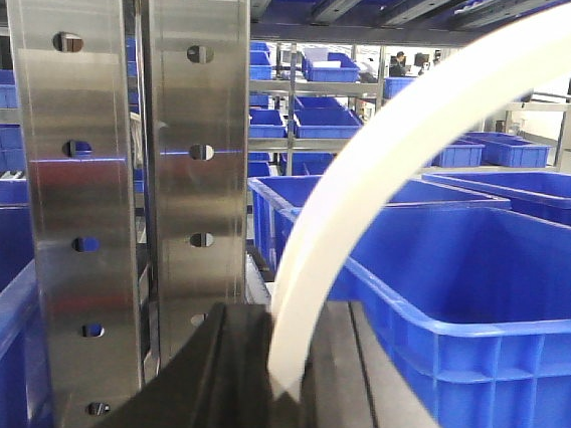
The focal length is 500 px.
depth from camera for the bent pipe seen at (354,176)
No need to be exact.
approximately 8 cm
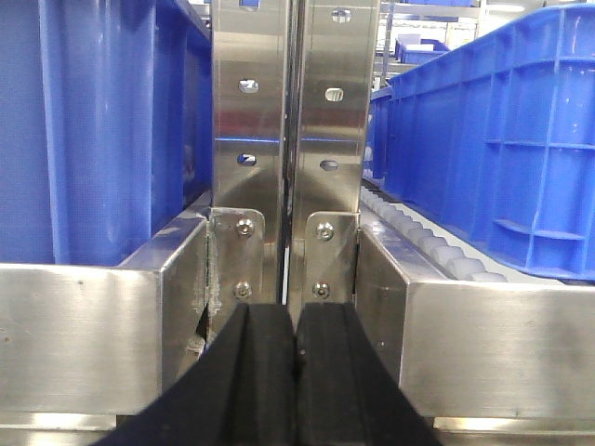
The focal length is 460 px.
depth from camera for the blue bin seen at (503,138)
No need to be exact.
approximately 32 cm
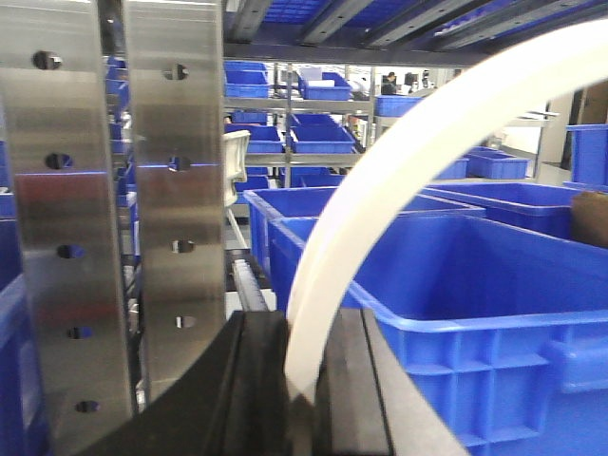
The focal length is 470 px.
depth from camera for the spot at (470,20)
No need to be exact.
approximately 89 cm
